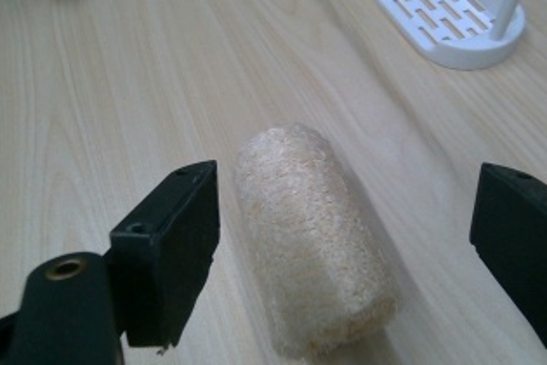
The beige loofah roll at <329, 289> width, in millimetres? 44
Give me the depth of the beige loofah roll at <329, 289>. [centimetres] 12.0
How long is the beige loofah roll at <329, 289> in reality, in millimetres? 84
